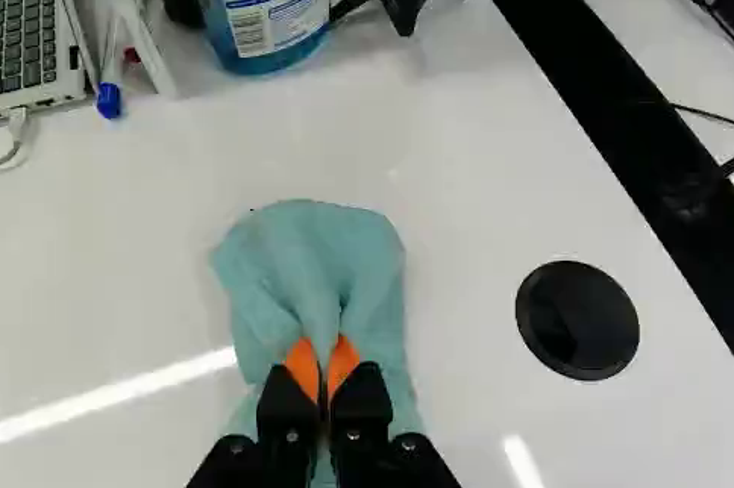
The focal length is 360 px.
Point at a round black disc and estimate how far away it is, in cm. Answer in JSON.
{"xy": [577, 319], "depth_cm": 26.7}
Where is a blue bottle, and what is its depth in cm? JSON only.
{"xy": [269, 3], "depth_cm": 27.9}
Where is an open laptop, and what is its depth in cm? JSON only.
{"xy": [0, 11], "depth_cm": 34.8}
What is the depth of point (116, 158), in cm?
31.2
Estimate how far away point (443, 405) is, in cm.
25.0
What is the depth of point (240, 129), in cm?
32.1
